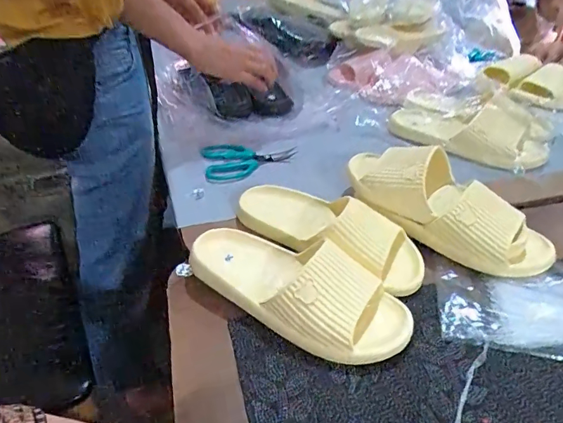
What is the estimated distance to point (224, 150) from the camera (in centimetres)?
74.0

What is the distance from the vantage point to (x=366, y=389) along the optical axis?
16.09 inches

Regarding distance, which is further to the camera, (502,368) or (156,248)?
(156,248)

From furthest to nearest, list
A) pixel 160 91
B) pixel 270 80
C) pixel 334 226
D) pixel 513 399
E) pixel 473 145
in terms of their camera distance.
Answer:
pixel 160 91, pixel 270 80, pixel 473 145, pixel 334 226, pixel 513 399

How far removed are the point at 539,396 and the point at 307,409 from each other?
8.61 inches

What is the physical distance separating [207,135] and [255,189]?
7.52 inches

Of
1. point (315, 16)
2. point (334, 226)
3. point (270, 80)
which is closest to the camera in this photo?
point (334, 226)

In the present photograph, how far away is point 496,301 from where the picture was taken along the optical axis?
489 millimetres

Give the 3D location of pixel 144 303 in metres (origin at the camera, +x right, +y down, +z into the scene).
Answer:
(-0.290, 0.194, 0.934)

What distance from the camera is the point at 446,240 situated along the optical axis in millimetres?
535

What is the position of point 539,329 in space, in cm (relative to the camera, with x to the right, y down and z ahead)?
(26.9, 12.3, 46.1)

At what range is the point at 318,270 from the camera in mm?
440

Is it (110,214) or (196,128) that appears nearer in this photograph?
(196,128)

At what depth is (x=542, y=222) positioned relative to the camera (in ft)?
2.08

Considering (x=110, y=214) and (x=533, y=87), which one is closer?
(x=110, y=214)

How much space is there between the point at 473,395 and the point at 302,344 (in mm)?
164

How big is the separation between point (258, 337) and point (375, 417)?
0.13 metres

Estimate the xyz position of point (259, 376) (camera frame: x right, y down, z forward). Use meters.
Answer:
(-0.021, 0.155, 0.417)

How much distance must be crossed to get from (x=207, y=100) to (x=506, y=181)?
55.2 centimetres

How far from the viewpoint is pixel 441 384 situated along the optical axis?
415 millimetres

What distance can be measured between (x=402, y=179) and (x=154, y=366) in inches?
25.81

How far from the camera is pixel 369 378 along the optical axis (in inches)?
16.42

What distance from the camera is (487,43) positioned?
1.45 metres
